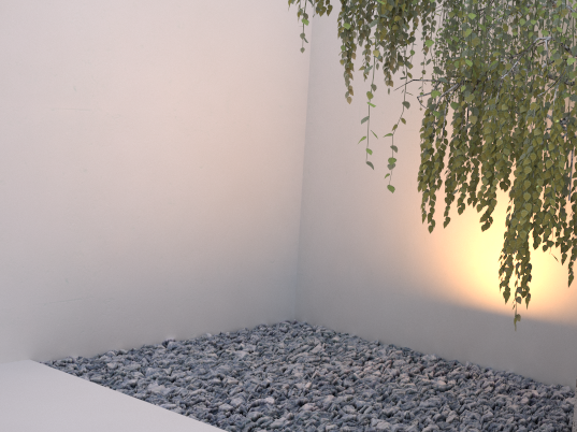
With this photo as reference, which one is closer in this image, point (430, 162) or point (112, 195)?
point (430, 162)

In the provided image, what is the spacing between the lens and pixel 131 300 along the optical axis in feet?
16.0

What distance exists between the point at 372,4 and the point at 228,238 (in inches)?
92.3

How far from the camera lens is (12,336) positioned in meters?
4.54

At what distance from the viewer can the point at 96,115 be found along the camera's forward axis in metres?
4.65

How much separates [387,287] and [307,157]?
3.13 ft

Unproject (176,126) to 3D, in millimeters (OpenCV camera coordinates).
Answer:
(-527, -449, 4912)

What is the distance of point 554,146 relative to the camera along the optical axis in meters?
2.34

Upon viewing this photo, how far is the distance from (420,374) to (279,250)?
1348mm

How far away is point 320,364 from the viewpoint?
4.49 metres

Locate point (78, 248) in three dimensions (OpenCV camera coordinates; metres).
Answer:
(-0.91, 0.15, 4.68)

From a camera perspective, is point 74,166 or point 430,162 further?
point 74,166

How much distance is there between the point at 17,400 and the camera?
398cm

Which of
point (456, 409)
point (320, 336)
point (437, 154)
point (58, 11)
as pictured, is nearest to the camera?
point (437, 154)

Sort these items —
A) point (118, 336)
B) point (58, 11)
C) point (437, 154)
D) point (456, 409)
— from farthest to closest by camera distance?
point (118, 336) > point (58, 11) > point (456, 409) > point (437, 154)

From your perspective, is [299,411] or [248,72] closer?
[299,411]

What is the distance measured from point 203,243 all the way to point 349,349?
958mm

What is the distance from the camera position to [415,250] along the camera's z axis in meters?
4.80

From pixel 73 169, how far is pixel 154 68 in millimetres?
615

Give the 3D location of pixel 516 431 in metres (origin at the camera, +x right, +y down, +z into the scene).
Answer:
(0.89, 0.86, 3.48)

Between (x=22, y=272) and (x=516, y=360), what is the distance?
7.38ft

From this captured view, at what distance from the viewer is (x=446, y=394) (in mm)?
4018

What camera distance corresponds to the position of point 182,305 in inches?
199
